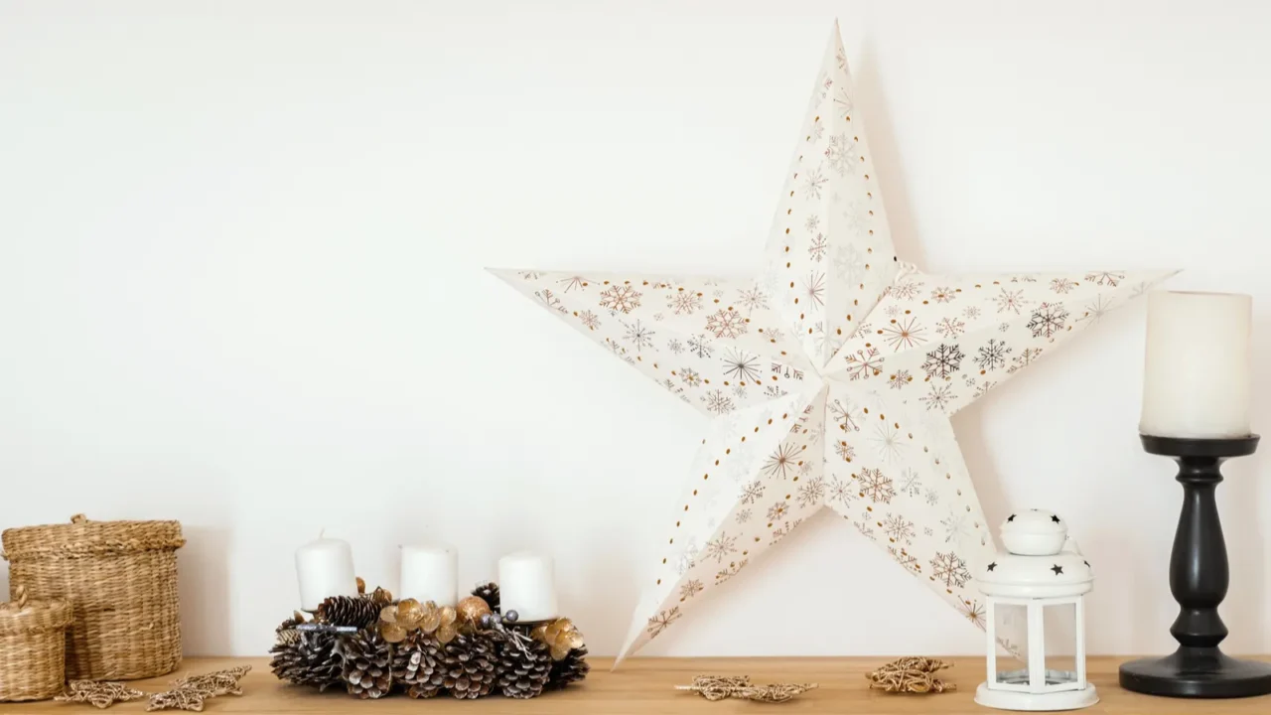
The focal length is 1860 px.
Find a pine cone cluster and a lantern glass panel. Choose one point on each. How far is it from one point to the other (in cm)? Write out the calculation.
Pine cone cluster: at (427, 649), depth ≈ 132.4 cm
Lantern glass panel: at (1016, 650), depth ≈ 136.9 cm
Gap across the image ≈ 42.8 cm
Depth gap = 136.9 − 132.4 = 4.5 cm
Distance = √(gap across the image² + depth gap²) = √(42.8² + 4.5²) = 43.0 cm
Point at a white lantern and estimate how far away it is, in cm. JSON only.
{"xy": [1036, 614], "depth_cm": 128.0}
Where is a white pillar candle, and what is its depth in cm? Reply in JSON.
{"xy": [1198, 365], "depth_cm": 133.9}
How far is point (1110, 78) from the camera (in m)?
1.481
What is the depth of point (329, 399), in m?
1.499
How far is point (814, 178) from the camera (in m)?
1.418
